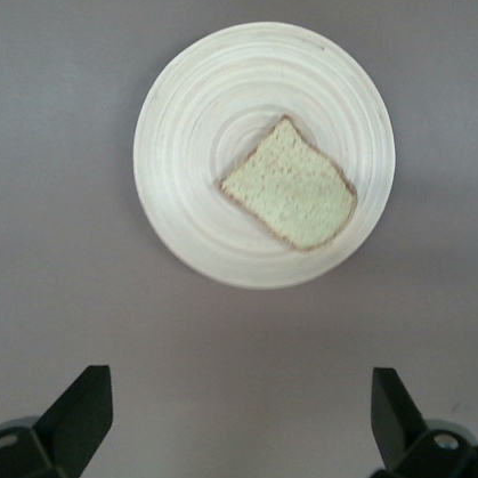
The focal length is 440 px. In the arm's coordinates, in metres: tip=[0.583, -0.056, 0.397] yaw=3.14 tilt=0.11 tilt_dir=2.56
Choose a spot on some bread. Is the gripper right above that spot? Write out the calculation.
Bread: at (286, 184)
Where the gripper would land: (231, 231)
Error right in the picture ≈ 0.067 m
Error up in the picture ≈ 0.056 m
Picture right, in the arm's axes = (cos(yaw), sin(yaw)) = (cos(3.14), sin(3.14)) = (-1.000, 0.002)
Picture up, in the arm's axes = (-sin(yaw), cos(yaw)) = (-0.002, -1.000)
Move = error right × picture right + error up × picture up = 0.067 × (-1.000, 0.002) + 0.056 × (-0.002, -1.000) = (-0.067, -0.056) m
Goal = tip + move = (0.583, -0.056) + (-0.067, -0.056) = (0.516, -0.112) m
Distance to move = √((-0.067)² + (-0.056)²) = 0.087 m
Lined up (within 0.02 m)? 0.087 ≥ 0.02, so no
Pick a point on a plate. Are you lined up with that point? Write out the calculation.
Plate: at (246, 75)
Where the gripper would land: (231, 231)
Error right in the picture ≈ 0.024 m
Error up in the picture ≈ 0.180 m
Picture right, in the arm's axes = (cos(yaw), sin(yaw)) = (cos(3.14), sin(3.14)) = (-1.000, 0.002)
Picture up, in the arm's axes = (-sin(yaw), cos(yaw)) = (-0.002, -1.000)
Move = error right × picture right + error up × picture up = 0.024 × (-1.000, 0.002) + 0.180 × (-0.002, -1.000) = (-0.024, -0.180) m
Goal = tip + move = (0.583, -0.056) + (-0.024, -0.180) = (0.559, -0.236) m
Distance to move = √((-0.024)² + (-0.180)²) = 0.182 m
Lined up (within 0.02 m)? 0.182 ≥ 0.02, so no
